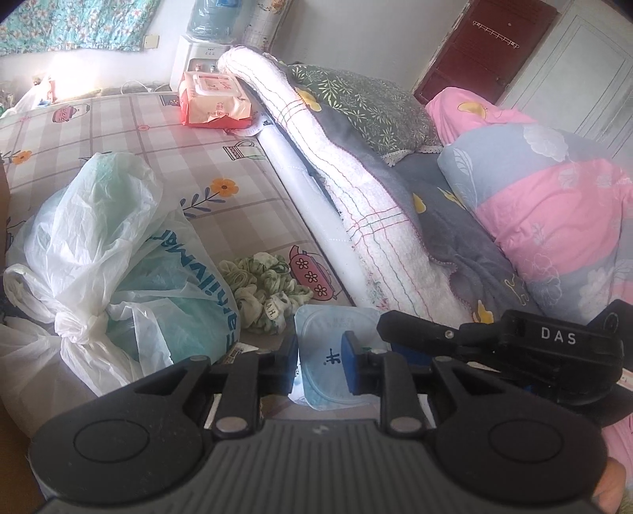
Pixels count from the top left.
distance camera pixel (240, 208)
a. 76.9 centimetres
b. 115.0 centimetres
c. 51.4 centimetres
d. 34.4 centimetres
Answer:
d. 34.4 centimetres
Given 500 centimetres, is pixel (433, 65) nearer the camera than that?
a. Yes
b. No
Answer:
a. Yes
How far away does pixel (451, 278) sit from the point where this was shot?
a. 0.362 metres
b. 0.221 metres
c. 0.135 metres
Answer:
a. 0.362 metres
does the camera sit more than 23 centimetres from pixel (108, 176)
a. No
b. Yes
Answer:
a. No
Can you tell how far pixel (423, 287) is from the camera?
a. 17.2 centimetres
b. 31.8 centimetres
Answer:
b. 31.8 centimetres
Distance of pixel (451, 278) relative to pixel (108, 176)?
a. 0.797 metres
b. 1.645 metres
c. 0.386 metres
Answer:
c. 0.386 metres
